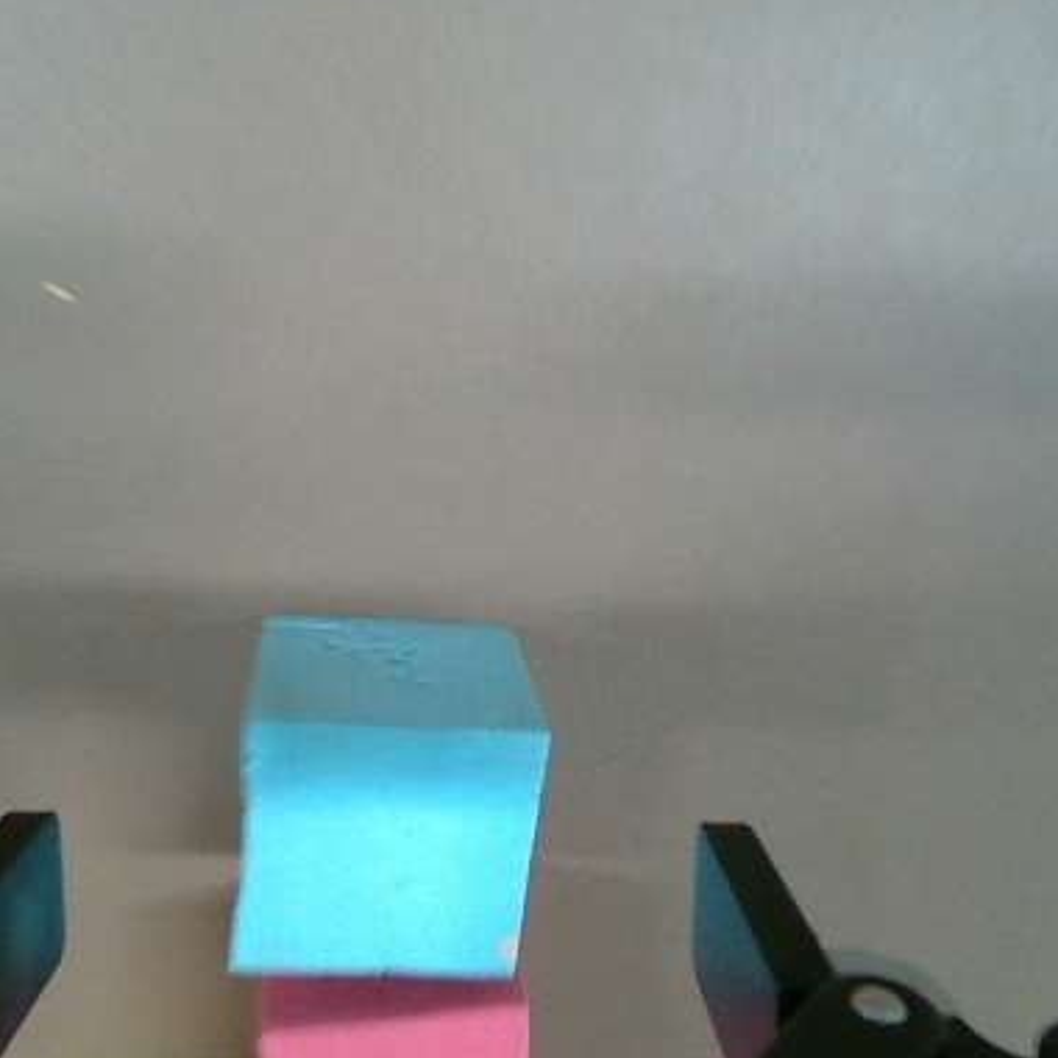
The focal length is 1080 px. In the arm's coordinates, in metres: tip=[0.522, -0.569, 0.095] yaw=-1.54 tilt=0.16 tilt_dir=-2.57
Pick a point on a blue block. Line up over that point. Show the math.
Blue block: at (393, 739)
Going straight down, the gripper lands at: (375, 739)
Error right in the image ≈ 0.004 m
Error up in the image ≈ 0.000 m
Image right, in the arm's axes = (cos(yaw), sin(yaw)) = (cos(-1.54), sin(-1.54)) = (0.031, -1.000)
Image up, in the arm's axes = (-sin(yaw), cos(yaw)) = (1.000, 0.031)
Move = error right × image right + error up × image up = 0.004 × (0.031, -1.000) + 0.000 × (1.000, 0.031) = (0.000, -0.004) m
Target = tip + move = (0.522, -0.569) + (0.000, -0.004) = (0.522, -0.573) m
Length of the move = √(0.000² + (-0.004)²) = 0.004 m
Lined up already (within 0.02 m)? 0.004 < 0.02, so yes
